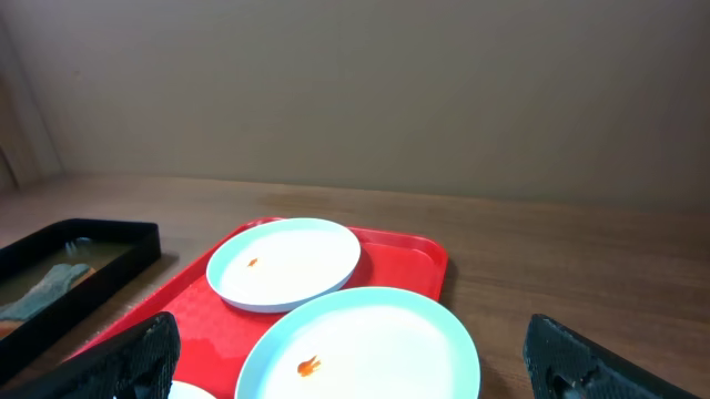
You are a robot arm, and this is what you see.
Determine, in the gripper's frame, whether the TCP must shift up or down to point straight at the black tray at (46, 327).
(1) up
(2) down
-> 2
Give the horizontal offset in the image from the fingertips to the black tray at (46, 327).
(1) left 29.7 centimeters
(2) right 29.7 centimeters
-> 1
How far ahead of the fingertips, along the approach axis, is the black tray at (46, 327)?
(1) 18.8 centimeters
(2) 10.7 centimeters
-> 1
